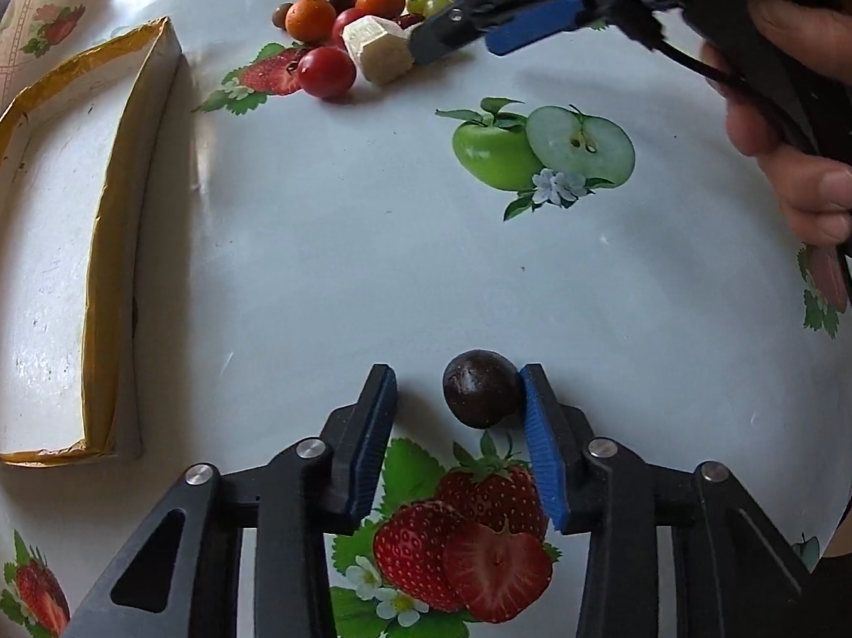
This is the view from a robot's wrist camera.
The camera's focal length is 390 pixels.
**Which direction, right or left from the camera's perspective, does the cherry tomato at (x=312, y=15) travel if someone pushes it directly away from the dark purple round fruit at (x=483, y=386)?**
left

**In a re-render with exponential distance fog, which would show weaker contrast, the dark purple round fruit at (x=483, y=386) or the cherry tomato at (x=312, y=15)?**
the cherry tomato

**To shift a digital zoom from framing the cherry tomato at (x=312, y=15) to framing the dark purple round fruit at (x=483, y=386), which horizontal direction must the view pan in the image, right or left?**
right

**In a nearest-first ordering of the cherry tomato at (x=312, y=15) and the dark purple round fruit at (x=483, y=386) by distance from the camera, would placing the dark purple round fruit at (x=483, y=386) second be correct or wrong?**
wrong

